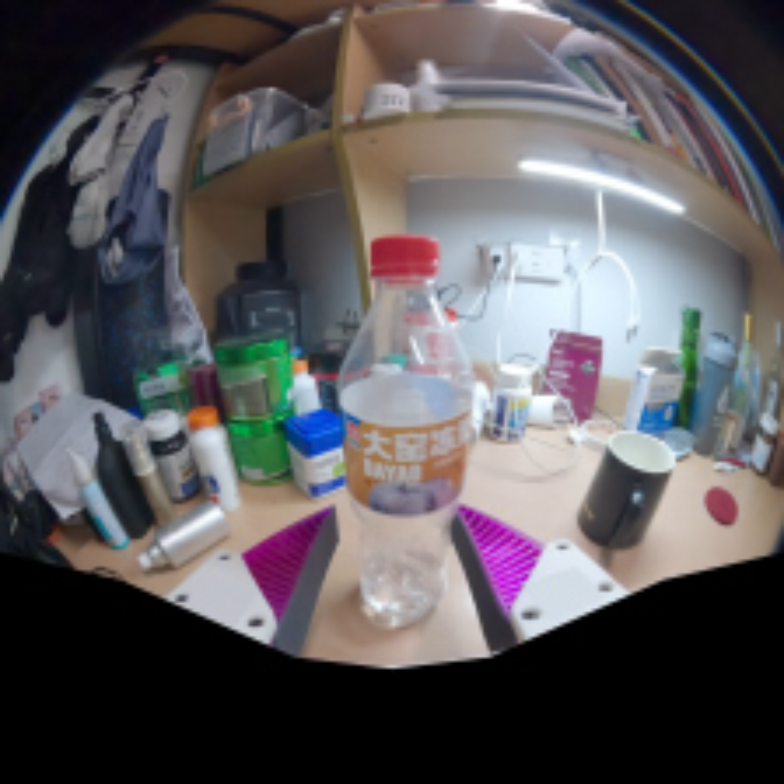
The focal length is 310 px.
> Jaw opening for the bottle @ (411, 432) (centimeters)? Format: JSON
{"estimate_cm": 4.8}
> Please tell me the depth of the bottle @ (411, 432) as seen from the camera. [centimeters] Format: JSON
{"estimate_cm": 10.8}
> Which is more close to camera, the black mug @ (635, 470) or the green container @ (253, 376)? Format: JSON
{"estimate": "black mug"}
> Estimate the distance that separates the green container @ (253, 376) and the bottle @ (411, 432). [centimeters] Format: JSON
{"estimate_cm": 25.4}
